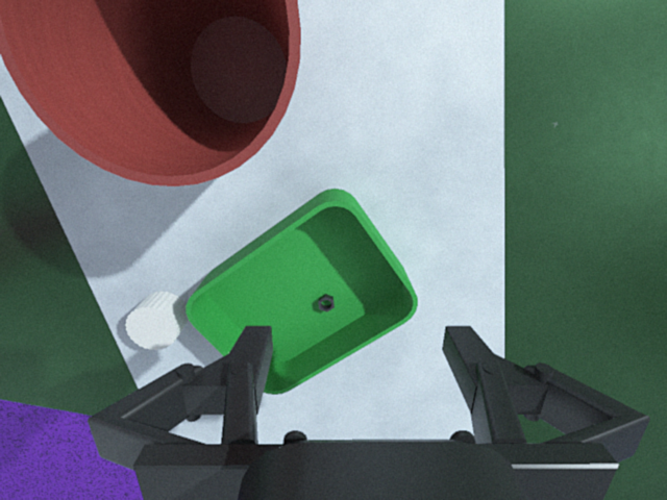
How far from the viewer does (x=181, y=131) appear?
147mm

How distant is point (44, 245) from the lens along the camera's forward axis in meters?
0.219

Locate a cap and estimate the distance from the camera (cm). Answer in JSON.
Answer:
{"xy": [157, 321], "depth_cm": 21.6}

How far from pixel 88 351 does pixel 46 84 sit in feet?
0.682

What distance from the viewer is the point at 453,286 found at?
0.759ft

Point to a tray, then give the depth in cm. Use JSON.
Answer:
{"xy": [298, 286], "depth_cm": 22.7}

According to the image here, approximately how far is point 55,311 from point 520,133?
30.7 cm

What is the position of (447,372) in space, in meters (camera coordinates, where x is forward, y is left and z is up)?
(0.256, -0.081, -0.087)

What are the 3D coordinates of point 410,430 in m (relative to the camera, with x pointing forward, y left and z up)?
(0.276, -0.059, -0.139)

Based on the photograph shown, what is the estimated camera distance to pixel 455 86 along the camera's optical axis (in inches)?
7.43

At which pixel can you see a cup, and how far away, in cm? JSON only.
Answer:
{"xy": [155, 79], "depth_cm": 15.2}

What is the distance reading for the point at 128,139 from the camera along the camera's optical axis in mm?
118

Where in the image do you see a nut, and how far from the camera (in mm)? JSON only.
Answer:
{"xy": [326, 307], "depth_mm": 229}

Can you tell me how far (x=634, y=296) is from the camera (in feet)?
0.771

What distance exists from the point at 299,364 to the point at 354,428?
0.083 meters

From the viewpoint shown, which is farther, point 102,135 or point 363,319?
point 363,319

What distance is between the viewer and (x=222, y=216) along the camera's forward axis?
0.213 metres

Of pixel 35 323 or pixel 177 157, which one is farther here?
pixel 35 323

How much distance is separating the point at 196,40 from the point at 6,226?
6.34 inches

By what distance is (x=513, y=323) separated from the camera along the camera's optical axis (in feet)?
0.793

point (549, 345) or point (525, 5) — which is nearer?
point (525, 5)
